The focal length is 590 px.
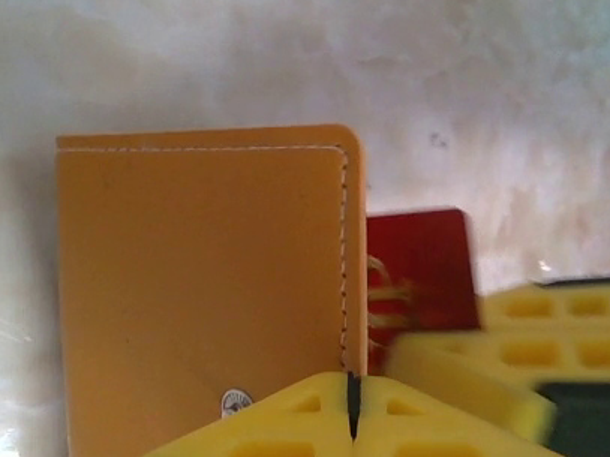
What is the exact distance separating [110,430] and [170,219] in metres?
0.054

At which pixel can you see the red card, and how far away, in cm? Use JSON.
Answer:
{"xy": [420, 271], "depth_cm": 11.8}

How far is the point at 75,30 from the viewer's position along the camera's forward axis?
5.94 inches

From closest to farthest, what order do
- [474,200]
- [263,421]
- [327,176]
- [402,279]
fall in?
[263,421]
[327,176]
[402,279]
[474,200]

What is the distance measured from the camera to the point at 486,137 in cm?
28.5

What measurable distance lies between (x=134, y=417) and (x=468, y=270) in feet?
0.256

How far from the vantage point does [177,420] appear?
4.93 inches

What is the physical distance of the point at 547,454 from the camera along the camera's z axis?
6.7 centimetres

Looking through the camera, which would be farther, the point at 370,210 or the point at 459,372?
the point at 370,210

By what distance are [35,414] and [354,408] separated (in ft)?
0.355

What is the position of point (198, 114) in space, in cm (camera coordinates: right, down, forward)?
(-3.1, -3.4, 17.7)

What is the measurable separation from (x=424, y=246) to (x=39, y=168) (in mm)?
97

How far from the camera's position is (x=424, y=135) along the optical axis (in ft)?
0.826

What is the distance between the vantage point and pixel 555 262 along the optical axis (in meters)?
0.350

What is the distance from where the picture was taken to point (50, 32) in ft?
0.483

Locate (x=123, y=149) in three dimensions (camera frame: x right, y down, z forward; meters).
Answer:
(-0.037, -0.017, 0.124)

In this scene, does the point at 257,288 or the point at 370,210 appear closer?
the point at 257,288

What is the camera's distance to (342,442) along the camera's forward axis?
7.1 cm
